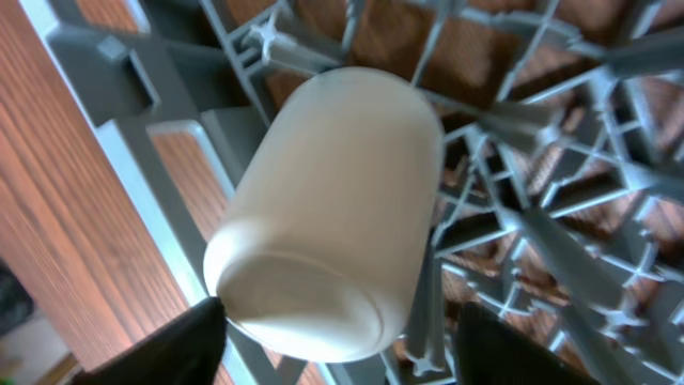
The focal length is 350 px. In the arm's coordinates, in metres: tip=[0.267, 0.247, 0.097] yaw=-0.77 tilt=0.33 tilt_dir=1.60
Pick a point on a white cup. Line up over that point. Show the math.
White cup: at (314, 255)
Spot straight below the gripper: (339, 316)
Gap right in the image ≈ -0.005 m
Gap up in the image ≈ 0.019 m
Image right, in the arm's axes = (cos(yaw), sin(yaw)) = (cos(-0.77), sin(-0.77)) = (0.718, -0.696)
Image up, in the arm's axes = (-sin(yaw), cos(yaw)) = (0.696, 0.718)
Move = gap right * image right + gap up * image up = -0.005 * (0.718, -0.696) + 0.019 * (0.696, 0.718) = (0.010, 0.017) m
Target = tip + move = (0.267, 0.247) + (0.010, 0.017) = (0.277, 0.264) m
Distance to move = sqrt(0.010^2 + 0.017^2) = 0.01972 m
Lined up before the move (within 0.02 m)? 0.01972 < 0.02, so yes
